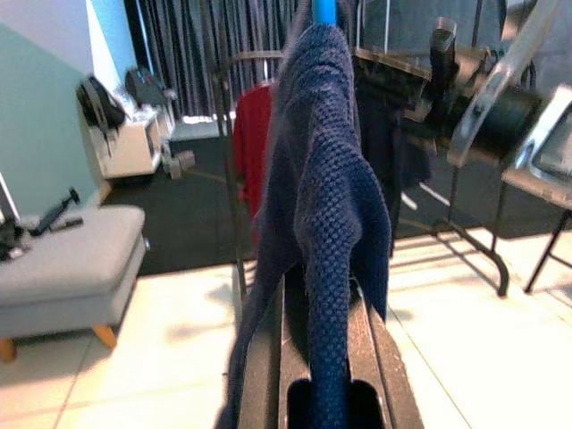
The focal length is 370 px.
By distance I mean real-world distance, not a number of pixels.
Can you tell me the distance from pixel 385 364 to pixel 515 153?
7.88 inches

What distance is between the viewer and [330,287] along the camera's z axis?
6.9cm

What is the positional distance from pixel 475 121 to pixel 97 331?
3.981ft

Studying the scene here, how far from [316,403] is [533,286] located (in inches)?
64.74

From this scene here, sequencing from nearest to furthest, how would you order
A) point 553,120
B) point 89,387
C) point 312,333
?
1. point 312,333
2. point 553,120
3. point 89,387

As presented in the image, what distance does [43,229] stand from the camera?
1.182m

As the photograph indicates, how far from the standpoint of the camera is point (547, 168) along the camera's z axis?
0.206m

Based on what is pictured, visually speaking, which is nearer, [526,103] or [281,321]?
[281,321]

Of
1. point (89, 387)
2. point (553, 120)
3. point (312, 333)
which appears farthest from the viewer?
point (89, 387)

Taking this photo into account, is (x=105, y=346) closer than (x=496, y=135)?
No

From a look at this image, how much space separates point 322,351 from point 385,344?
13 millimetres

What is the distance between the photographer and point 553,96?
0.200m

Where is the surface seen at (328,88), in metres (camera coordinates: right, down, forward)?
(0.010, -0.031, 0.089)

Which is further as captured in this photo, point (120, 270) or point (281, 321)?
point (120, 270)

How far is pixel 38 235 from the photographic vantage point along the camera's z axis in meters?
1.171

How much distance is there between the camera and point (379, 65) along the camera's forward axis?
239 millimetres

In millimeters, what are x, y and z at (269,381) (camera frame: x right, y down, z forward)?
(-3, 29, 63)

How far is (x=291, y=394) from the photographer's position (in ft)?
0.204

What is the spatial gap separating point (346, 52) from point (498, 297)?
1523 millimetres

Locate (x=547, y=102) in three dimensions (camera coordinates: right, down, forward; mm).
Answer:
(148, -64, 202)

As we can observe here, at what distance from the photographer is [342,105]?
86 mm

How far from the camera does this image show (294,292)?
0.252 ft

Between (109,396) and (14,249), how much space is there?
1.700 feet
